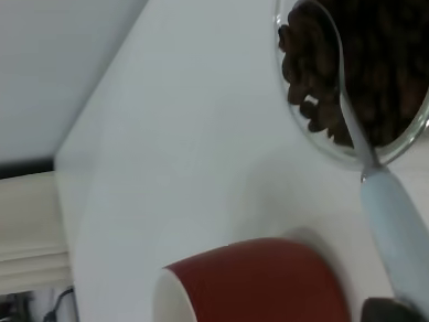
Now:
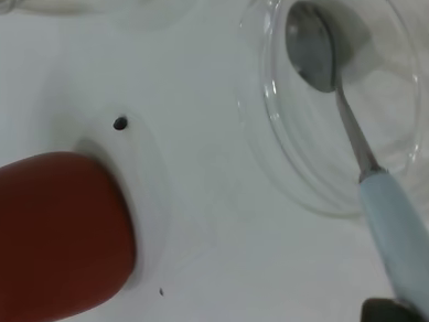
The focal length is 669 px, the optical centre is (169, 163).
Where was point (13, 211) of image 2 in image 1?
[245, 300]
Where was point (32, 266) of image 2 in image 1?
out of view
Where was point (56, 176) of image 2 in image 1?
[286, 267]
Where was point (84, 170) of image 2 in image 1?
[312, 262]
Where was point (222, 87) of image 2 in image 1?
out of view
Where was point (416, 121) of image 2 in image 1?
out of view
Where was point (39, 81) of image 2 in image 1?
[258, 147]
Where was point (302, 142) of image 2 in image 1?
out of view
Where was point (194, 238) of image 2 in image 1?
out of view
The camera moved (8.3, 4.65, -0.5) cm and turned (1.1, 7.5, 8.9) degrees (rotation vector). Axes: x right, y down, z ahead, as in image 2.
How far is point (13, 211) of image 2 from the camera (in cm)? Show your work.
Match in image 1: (245, 300)
Lens distortion: small
Without the rotation = (245, 300) rotated by (-1.1, -7.5, -8.9) degrees = (179, 306)
Shift in x = 179 − 13 = 166 px
Pixels from centre = 179 − 169 = 10 px
Depth = (focal length × move right − pixels from centre × move ahead) / shift = (669 × 8.3 − 10 × (-0.5)) / 166 = (5552.7 − (-5)) / 166 = 5557.7 / 166 = 33.5 cm
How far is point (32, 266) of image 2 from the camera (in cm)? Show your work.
Match in image 1: out of view, so can't triangulate
Estimated depth ≈ 33.5 cm
